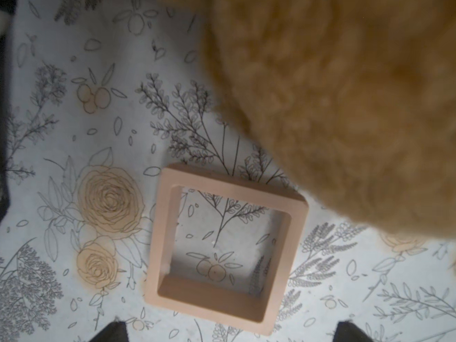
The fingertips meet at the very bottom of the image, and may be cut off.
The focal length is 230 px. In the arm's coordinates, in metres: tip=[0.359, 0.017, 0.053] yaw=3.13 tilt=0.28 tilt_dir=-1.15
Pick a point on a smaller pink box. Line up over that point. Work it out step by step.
Smaller pink box: at (211, 304)
Spot straight below the gripper: (240, 279)
Offset right in the picture ≈ -0.015 m
Offset up in the picture ≈ -0.006 m
Picture right, in the arm's axes = (cos(yaw), sin(yaw)) = (cos(3.13), sin(3.13)) = (-1.000, 0.012)
Picture up, in the arm's axes = (-sin(yaw), cos(yaw)) = (-0.012, -1.000)
Move = offset right × picture right + offset up × picture up = -0.015 × (-1.000, 0.012) + (-0.006) × (-0.012, -1.000) = (0.015, 0.006) m
Goal = tip + move = (0.359, 0.017) + (0.015, 0.006) = (0.374, 0.023) m
Distance to move = √(0.015² + 0.006²) = 0.016 m
Lined up before the move (within 0.02 m)? 0.016 < 0.02, so yes
